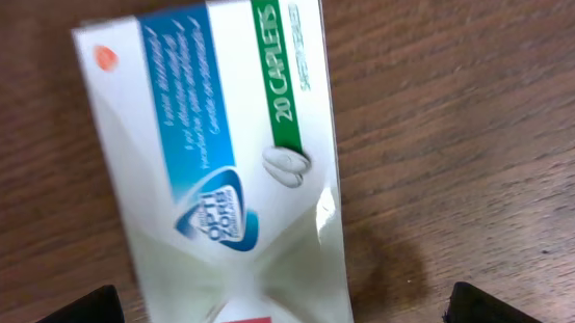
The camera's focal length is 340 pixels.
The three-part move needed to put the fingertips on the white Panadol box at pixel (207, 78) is two centimetres left, six centimetres up and zero centimetres forward.
